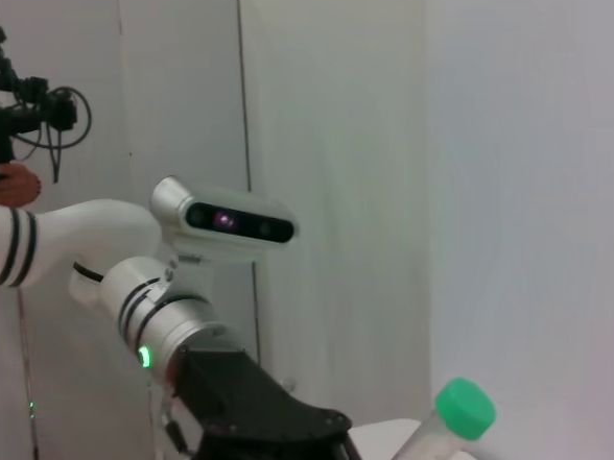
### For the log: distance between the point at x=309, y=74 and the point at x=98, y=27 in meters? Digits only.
0.73

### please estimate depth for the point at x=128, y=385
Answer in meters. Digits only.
2.05

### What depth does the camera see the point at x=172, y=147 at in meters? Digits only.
2.02

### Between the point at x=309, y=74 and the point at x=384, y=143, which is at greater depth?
point at x=309, y=74

